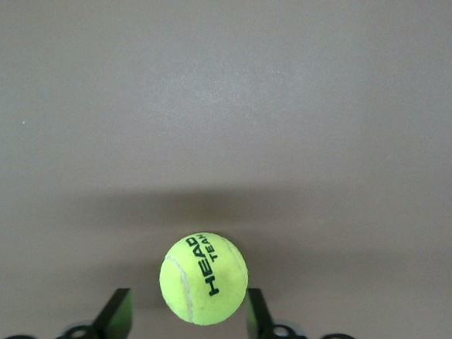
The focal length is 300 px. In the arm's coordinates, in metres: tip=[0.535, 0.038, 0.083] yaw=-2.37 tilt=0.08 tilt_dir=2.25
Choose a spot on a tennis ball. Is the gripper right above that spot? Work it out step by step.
Tennis ball: at (203, 270)
Spot straight below the gripper: (191, 274)
Error right in the picture ~ 0.008 m
Error up in the picture ~ 0.002 m
Picture right, in the arm's axes = (cos(yaw), sin(yaw)) = (cos(-2.37), sin(-2.37)) = (-0.717, -0.697)
Picture up, in the arm's axes = (-sin(yaw), cos(yaw)) = (0.697, -0.717)
Move = error right * picture right + error up * picture up = 0.008 * (-0.717, -0.697) + 0.002 * (0.697, -0.717) = (-0.004, -0.007) m
Goal = tip + move = (0.535, 0.038) + (-0.004, -0.007) = (0.531, 0.031) m
Distance to move = sqrt((-0.004)**2 + (-0.007)**2) = 0.008 m
Lined up (within 0.02 m)? 0.008 < 0.02, so yes
